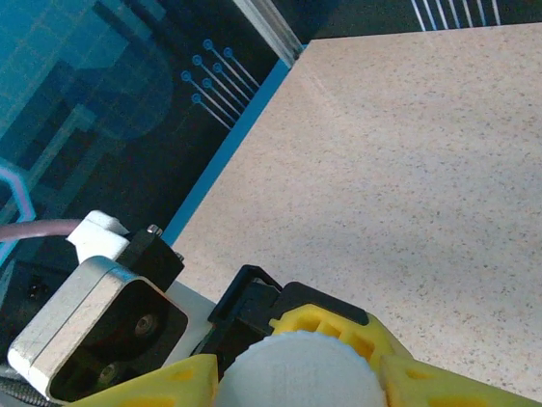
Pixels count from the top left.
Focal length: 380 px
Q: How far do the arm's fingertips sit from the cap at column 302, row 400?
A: Around 19 millimeters
